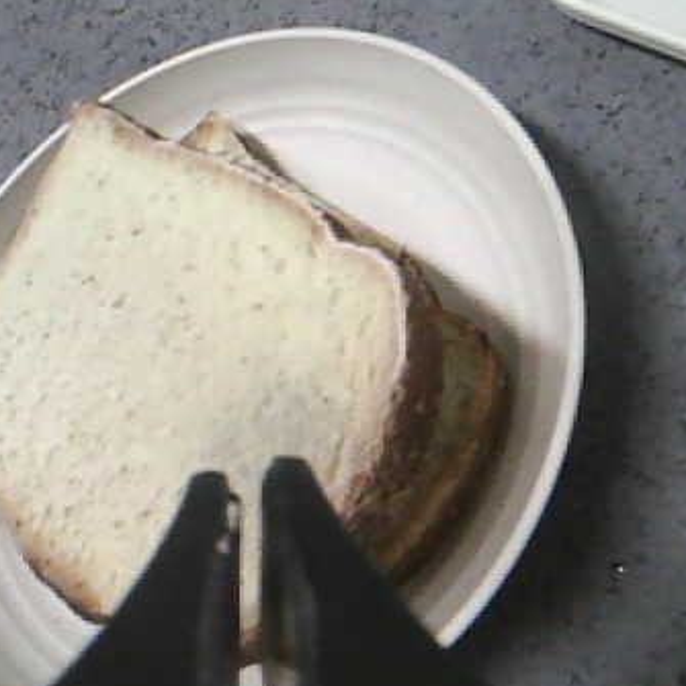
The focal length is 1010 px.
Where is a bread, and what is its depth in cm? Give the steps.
Position in the image: (179, 320)
Edges: (76, 607), (304, 195)
Span in pixels = √((304 − 76)² + (607 − 195)²) = 471 px
True span ≈ 10.3 cm
Distance = focal length × true span ÷ span in pixels = 1010 × 10.3 ÷ 471 = 22.1 cm
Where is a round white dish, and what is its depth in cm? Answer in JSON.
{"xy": [365, 117], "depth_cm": 28.4}
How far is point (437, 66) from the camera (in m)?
0.257
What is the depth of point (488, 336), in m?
0.238
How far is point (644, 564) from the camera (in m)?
0.208
